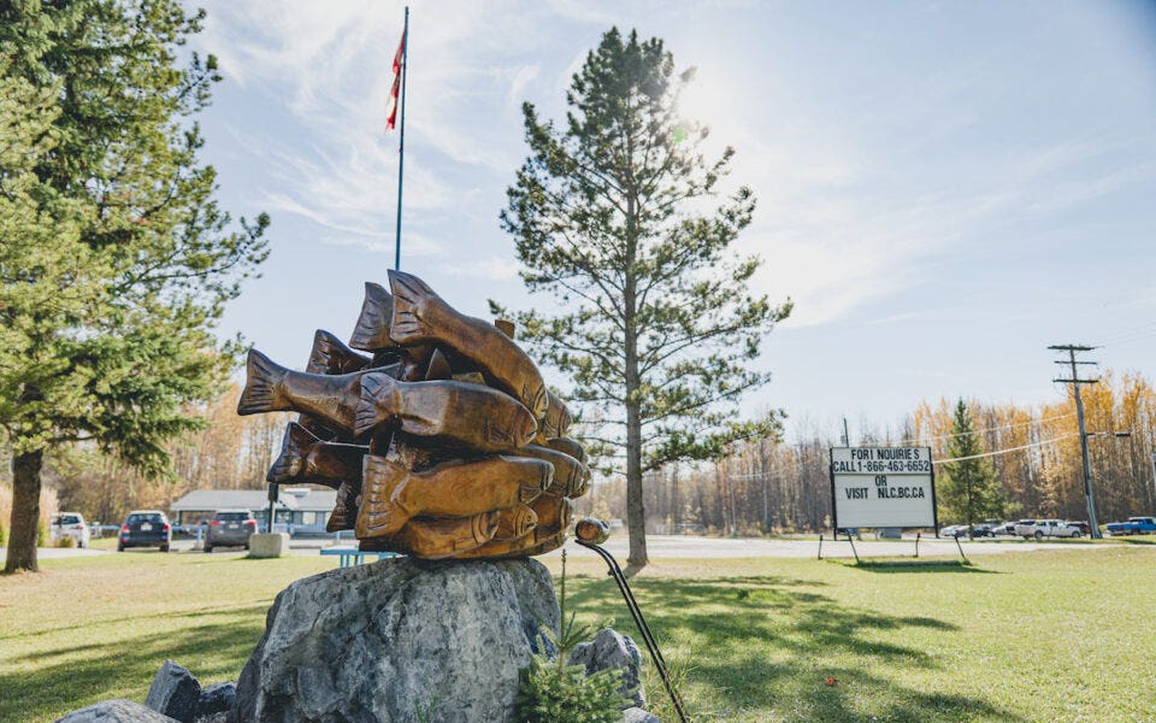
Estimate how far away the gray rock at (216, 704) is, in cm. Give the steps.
Opposite edges: (216, 683), (216, 722)
Actual size ~ 21.8 cm
Size in pixels = 722 - 683 = 39 px
Focal length ~ 650 px
Distance from the camera = focal length * actual size / size in pixels = 650 * 21.8 / 39 = 363.3 cm
